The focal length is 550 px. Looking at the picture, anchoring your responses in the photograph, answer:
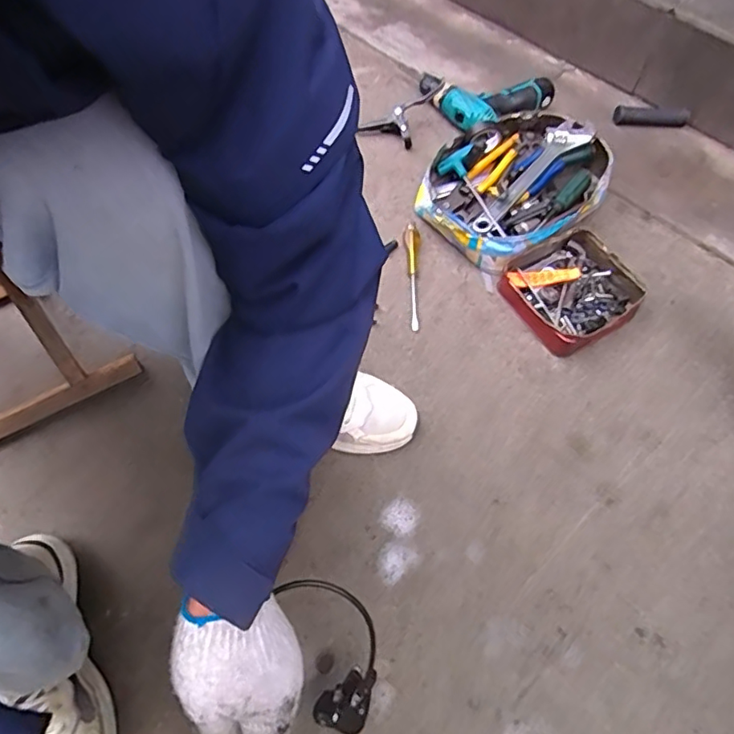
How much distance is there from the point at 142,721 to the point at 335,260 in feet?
1.774

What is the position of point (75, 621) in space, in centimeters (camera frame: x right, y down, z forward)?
(-25.9, 22.7, 48.6)

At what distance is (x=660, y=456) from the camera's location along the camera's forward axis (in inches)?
27.86

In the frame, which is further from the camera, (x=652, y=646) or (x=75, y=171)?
(x=652, y=646)

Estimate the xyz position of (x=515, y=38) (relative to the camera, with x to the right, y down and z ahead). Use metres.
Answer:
(0.332, -0.730, 1.218)

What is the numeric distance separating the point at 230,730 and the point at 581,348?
2.065 feet

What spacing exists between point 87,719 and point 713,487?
0.752m

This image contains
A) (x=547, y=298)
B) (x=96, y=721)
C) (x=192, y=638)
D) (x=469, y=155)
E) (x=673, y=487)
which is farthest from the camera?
(x=469, y=155)

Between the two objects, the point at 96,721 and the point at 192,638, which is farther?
the point at 96,721

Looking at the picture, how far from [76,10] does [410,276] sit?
69.3cm

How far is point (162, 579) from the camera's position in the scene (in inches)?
25.29

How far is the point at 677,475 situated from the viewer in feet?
2.287

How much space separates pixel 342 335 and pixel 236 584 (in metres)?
0.175

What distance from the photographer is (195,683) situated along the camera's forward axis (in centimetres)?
35.8

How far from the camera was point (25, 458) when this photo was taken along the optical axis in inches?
26.95

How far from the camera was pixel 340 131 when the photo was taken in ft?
0.933

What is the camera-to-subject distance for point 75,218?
0.273 metres

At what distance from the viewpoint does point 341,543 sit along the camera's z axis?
65.8cm

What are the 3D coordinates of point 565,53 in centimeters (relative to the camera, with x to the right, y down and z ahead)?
(42.2, -66.6, 116.1)

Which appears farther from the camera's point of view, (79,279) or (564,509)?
(564,509)

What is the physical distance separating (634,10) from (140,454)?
3.741ft

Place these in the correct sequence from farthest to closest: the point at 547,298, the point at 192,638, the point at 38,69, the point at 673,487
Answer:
the point at 547,298, the point at 673,487, the point at 192,638, the point at 38,69

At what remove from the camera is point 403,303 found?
82.0 centimetres
